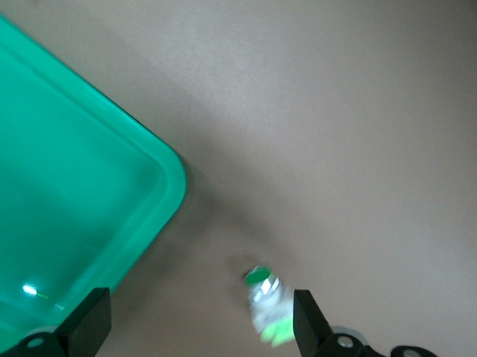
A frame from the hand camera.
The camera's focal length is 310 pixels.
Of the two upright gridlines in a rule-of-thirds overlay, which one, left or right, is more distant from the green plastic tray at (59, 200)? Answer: Right.
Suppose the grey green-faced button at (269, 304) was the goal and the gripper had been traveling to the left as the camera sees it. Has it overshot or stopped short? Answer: Overshot.
